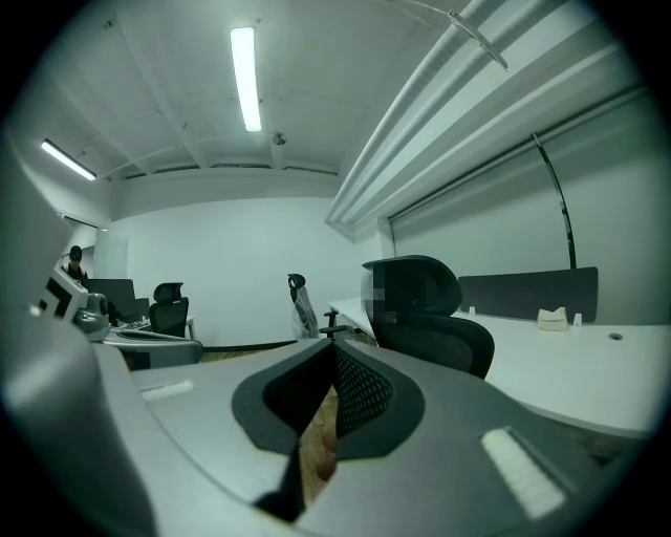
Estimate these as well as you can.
1. Need depth of the spot at pixel x=406, y=251 from the camera. I need it in meters.
1.76 m
2. For this image, determine the depth of the chair at x=432, y=314. I need it in meters.
0.33 m
3. Tell me the distance between the chair at x=432, y=314 and the spot at pixel x=354, y=293. I need it in meters.
2.30 m
4. What's the camera's distance to the spot at pixel x=306, y=219 (meters)?
2.56 m
5. Give the depth of the spot at pixel x=364, y=256 relative to the camera. I need it in meters.
2.39 m
6. For the log: distance between the spot at pixel x=364, y=256 and the spot at pixel x=340, y=285 (meters)?
0.62 m
7. What's the depth of the spot at pixel x=364, y=146 in this frame (meters)?
1.89 m
